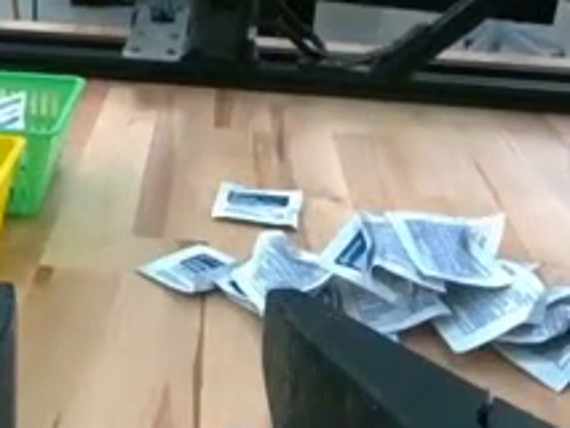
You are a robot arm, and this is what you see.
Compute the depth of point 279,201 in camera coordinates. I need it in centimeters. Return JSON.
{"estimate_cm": 55.7}

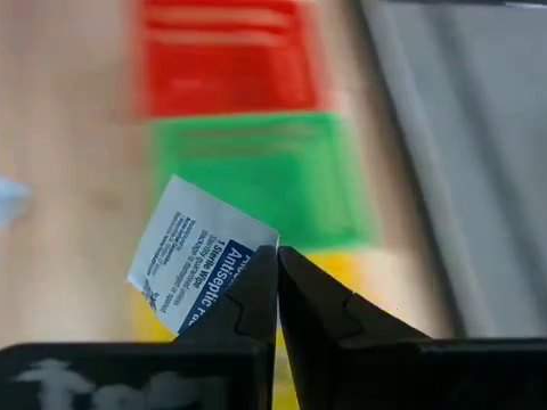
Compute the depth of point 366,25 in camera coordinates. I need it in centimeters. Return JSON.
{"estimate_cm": 42.3}

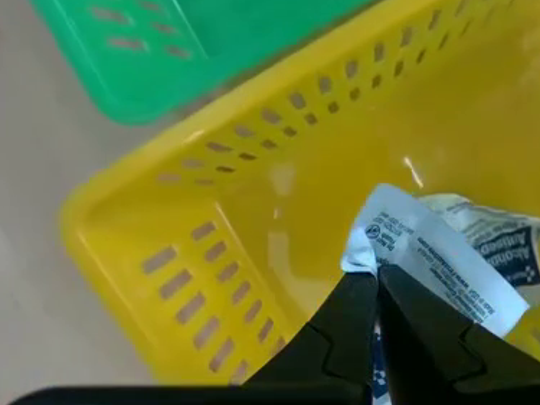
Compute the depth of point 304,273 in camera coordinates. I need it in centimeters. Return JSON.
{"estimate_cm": 15.5}

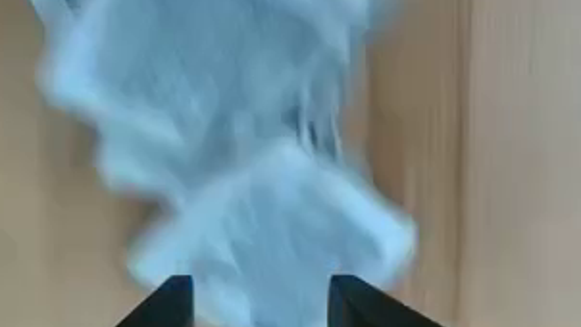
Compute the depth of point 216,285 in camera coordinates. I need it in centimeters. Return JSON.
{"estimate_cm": 15.0}

